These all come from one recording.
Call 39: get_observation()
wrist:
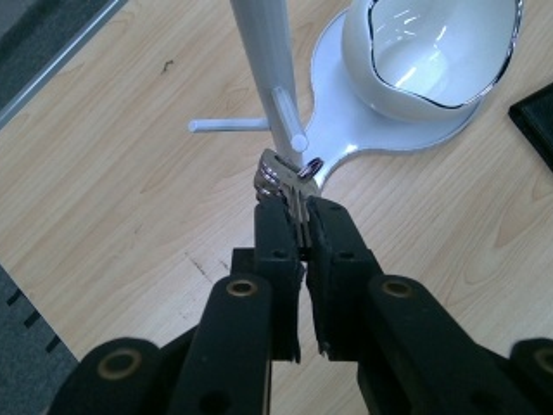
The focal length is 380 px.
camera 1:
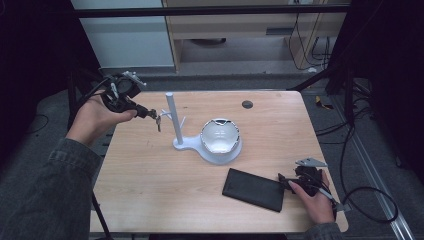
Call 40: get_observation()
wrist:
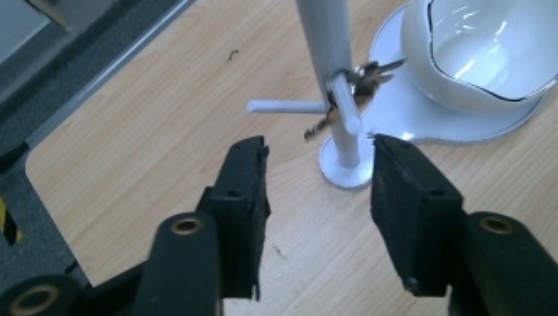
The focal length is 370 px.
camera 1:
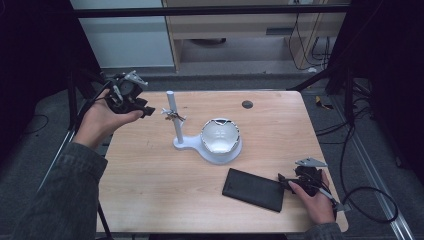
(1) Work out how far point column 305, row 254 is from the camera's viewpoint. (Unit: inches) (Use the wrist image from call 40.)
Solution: 13.8 in
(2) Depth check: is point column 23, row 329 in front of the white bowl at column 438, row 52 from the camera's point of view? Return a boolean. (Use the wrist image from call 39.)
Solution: False
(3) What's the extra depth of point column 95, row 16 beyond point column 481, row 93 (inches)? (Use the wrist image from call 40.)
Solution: 41.4 in
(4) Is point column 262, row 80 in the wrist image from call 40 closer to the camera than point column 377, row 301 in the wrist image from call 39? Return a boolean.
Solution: False
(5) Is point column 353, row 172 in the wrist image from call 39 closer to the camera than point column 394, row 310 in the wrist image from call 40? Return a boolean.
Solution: False
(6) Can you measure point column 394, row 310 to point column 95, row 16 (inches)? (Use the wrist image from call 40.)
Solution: 56.1 in
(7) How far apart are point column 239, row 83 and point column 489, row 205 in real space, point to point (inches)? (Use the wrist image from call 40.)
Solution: 11.1 in
